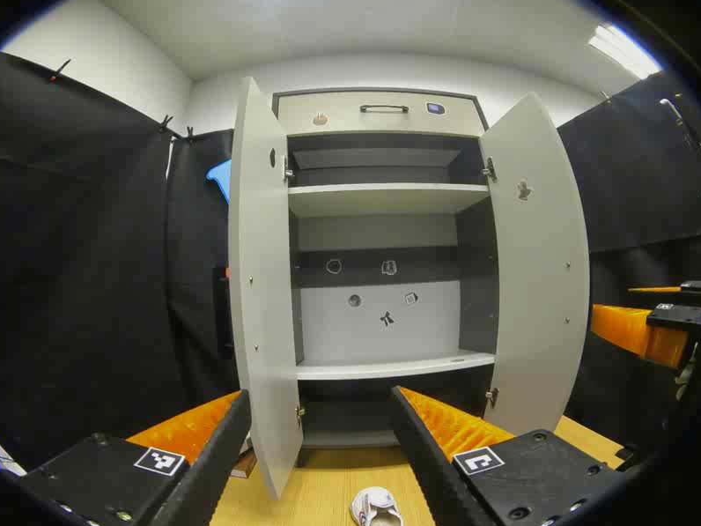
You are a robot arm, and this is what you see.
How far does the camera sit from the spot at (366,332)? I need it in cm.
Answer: Approximately 73.5 cm.
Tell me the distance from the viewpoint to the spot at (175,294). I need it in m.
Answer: Approximately 0.938 m.
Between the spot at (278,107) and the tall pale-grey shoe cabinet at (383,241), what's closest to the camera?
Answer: The spot at (278,107).
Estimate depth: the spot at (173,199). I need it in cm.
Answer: Approximately 98.0 cm.
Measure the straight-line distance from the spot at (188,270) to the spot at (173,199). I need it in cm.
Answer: Approximately 35.6 cm.
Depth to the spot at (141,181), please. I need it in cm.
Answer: Approximately 82.2 cm.
